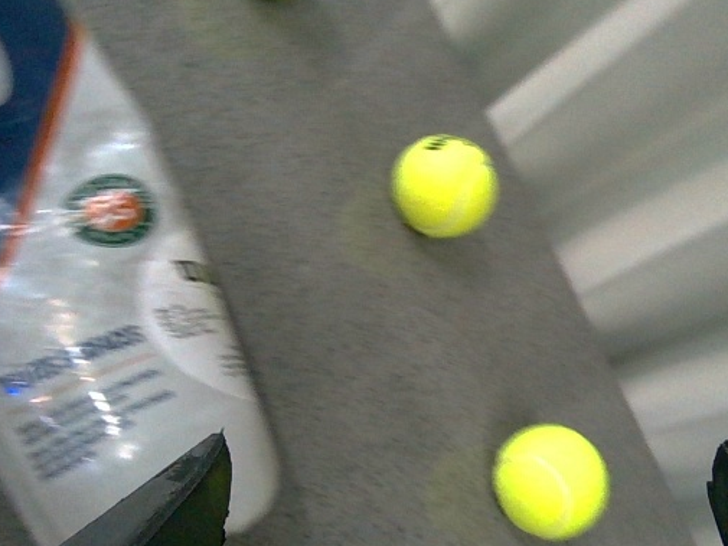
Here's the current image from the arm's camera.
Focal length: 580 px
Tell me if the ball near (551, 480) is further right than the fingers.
yes

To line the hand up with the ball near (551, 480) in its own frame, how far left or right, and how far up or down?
Shift 7.0cm right and 17.6cm down.

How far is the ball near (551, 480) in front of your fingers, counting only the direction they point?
16.9cm more.

